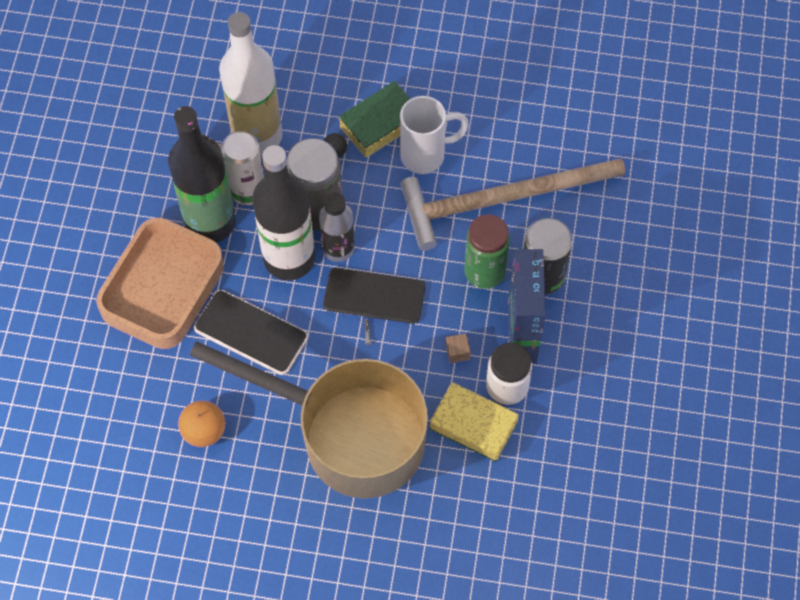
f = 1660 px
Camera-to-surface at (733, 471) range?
roughly 230 cm

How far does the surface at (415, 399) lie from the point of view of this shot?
roughly 228 cm

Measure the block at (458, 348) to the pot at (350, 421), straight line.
roughly 18 cm

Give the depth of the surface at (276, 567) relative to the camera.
roughly 224 cm

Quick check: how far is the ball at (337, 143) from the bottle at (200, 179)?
roughly 28 cm

